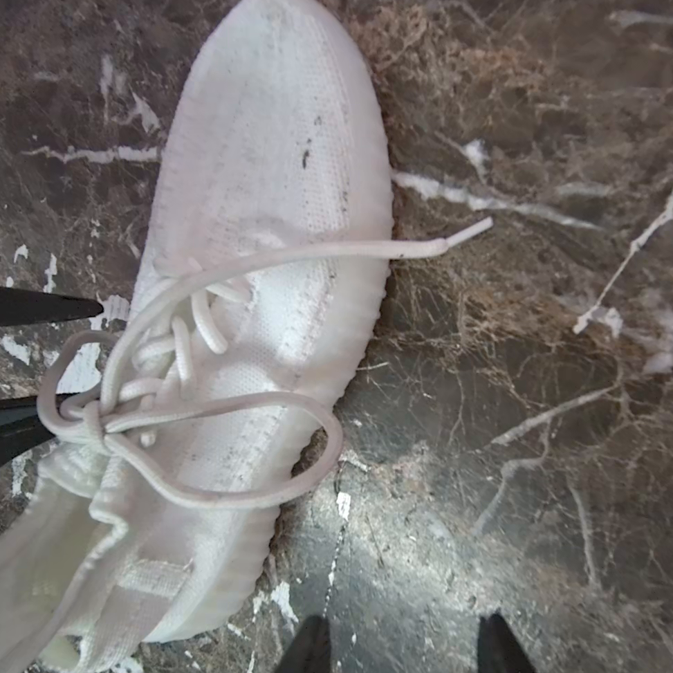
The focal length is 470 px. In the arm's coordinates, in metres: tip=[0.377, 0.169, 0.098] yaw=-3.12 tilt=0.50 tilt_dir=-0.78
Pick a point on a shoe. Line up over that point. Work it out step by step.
Shoe: at (130, 557)
Going straight down, the gripper lands at: (480, 493)
Offset right in the picture ≈ -0.110 m
Offset up in the picture ≈ -0.016 m
Picture right, in the arm's axes = (cos(yaw), sin(yaw)) = (cos(-3.12), sin(-3.12)) = (-1.000, -0.022)
Picture up, in the arm's axes = (-sin(yaw), cos(yaw)) = (0.022, -1.000)
Move = offset right · picture right + offset up · picture up = -0.110 · (-1.000, -0.022) + (-0.016) · (0.022, -1.000) = (0.110, 0.018) m
Target = tip + move = (0.377, 0.169) + (0.110, 0.018) = (0.487, 0.187) m
Distance to move = √(0.110² + 0.018²) = 0.111 m
Already lined up (within 0.02 m)? 0.111 ≥ 0.02, so no
